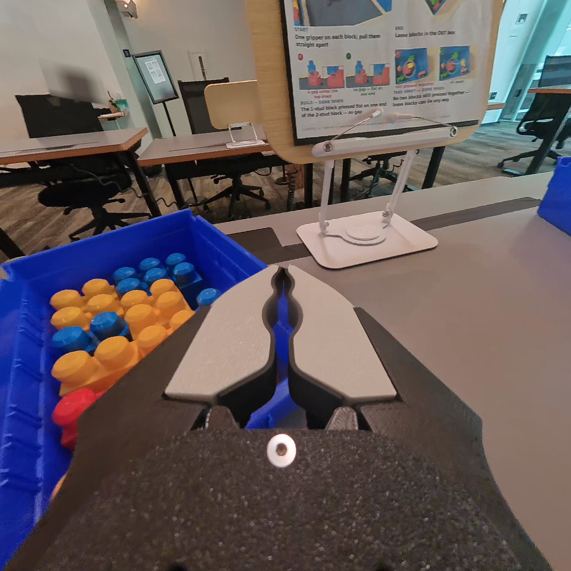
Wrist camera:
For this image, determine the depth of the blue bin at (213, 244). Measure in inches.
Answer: around 12.4 inches
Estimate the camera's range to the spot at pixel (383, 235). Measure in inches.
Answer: around 17.5 inches
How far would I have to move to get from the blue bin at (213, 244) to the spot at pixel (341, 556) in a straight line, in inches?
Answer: around 12.3 inches
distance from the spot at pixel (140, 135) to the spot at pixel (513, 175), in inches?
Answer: around 145.3 inches
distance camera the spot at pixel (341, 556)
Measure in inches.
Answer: around 1.5 inches
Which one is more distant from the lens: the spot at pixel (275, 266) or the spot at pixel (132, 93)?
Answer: the spot at pixel (132, 93)
